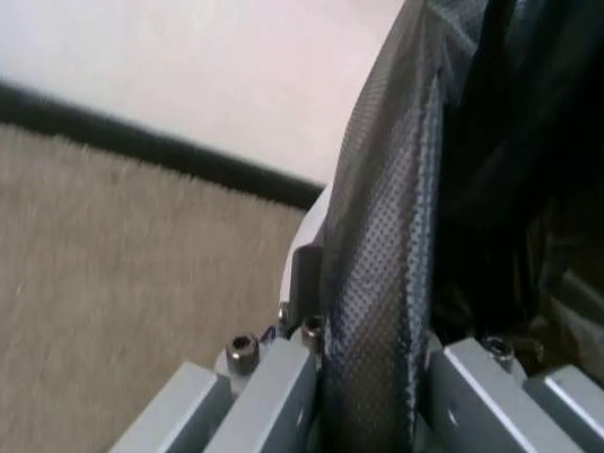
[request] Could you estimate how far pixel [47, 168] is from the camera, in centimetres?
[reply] approximately 48.2 centimetres
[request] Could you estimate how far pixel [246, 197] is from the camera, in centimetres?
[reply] approximately 61.0 centimetres
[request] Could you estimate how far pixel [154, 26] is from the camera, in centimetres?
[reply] approximately 42.6 centimetres
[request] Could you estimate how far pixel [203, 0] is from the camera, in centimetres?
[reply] approximately 41.1 centimetres
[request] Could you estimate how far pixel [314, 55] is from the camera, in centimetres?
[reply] approximately 46.7 centimetres
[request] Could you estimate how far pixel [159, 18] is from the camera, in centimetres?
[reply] approximately 42.0 centimetres
